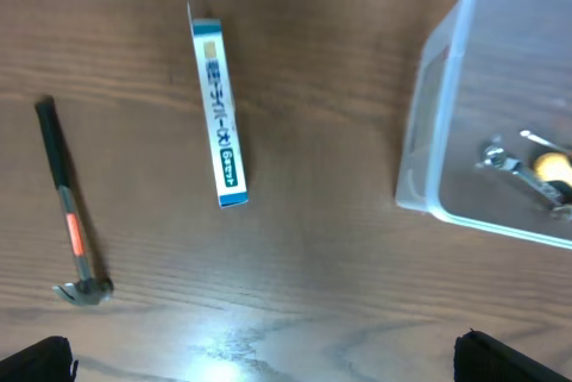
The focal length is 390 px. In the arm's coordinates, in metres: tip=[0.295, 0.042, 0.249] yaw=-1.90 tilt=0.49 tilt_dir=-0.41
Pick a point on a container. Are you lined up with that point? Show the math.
Container: pixel (532, 61)
Where the gripper would land: (251, 259)
Error right in the image ≈ 0.265 m
Error up in the image ≈ 0.189 m
Image right, in the arm's axes = (cos(yaw), sin(yaw)) = (cos(-1.90), sin(-1.90)) = (-0.323, -0.946)
Image up, in the arm's axes = (-sin(yaw), cos(yaw)) = (0.946, -0.323)
Move = error right · image right + error up · image up = 0.265 · (-0.323, -0.946) + 0.189 · (0.946, -0.323) = (0.093, -0.312) m
Target = tip + move = (0.295, 0.042) + (0.093, -0.312) = (0.388, -0.270) m
Distance to move = √(0.093² + (-0.312)²) = 0.326 m
Lined up (within 0.02 m)? 0.326 ≥ 0.02, so no
